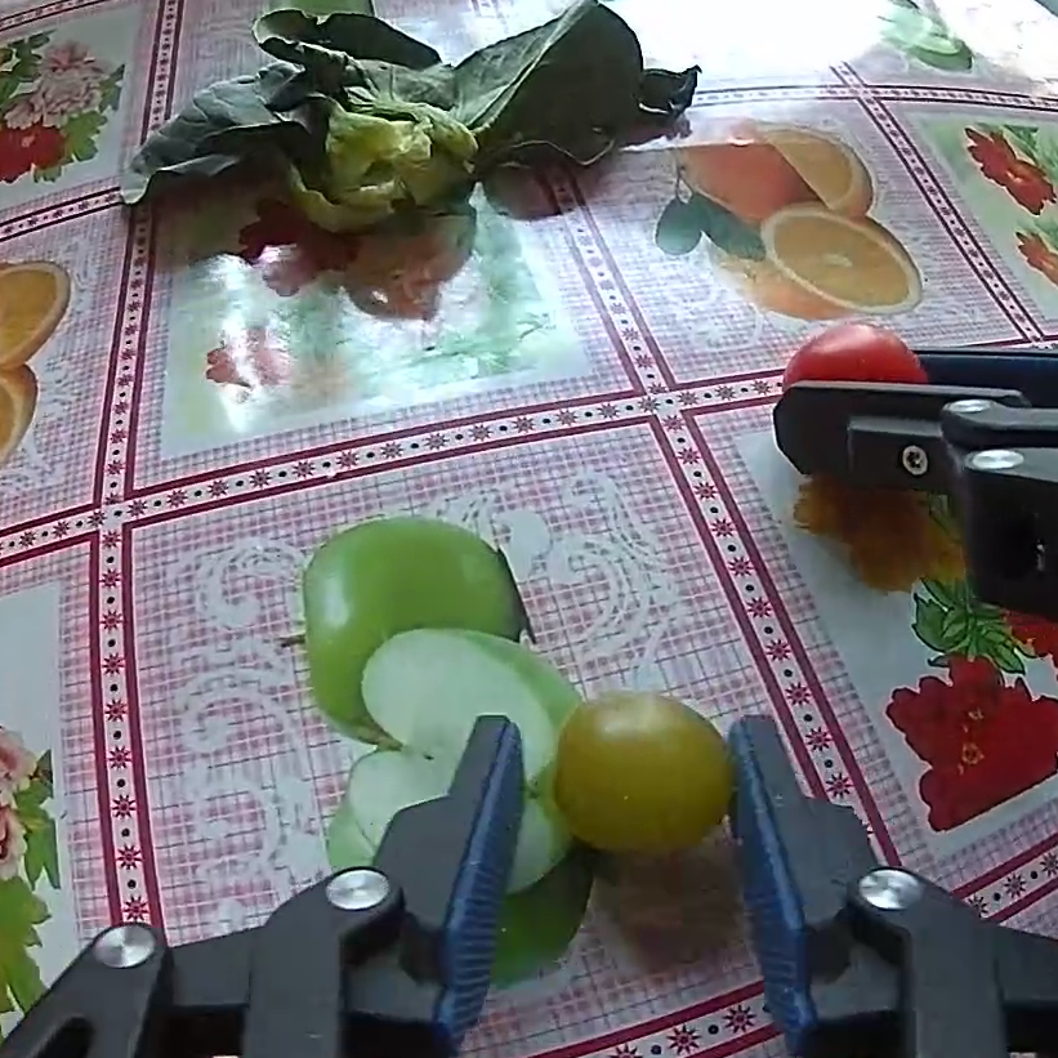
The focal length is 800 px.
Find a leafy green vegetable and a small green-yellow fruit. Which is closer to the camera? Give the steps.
Leafy green vegetable: pixel (406, 124), depth ≈ 17.7 cm
Small green-yellow fruit: pixel (642, 772), depth ≈ 10.8 cm
Compare the depths: 10.8 < 17.7
Closer: small green-yellow fruit
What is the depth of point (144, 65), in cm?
21.2
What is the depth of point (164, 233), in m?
0.190
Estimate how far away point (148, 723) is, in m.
0.123
